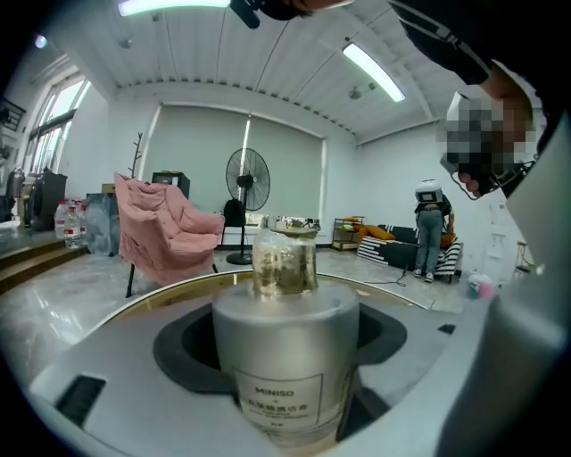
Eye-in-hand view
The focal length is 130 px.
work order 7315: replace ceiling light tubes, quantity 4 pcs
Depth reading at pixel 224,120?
2.03 metres.

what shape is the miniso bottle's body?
roughly cylindrical with rounded shoulders

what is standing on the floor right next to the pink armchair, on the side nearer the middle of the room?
a black standing fan is next to the armchair.

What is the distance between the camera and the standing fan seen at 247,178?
1.61 metres.

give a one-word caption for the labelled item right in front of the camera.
bottle

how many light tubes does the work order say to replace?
the work order says to replace 4 light tubes.

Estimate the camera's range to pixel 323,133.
2.70 metres.

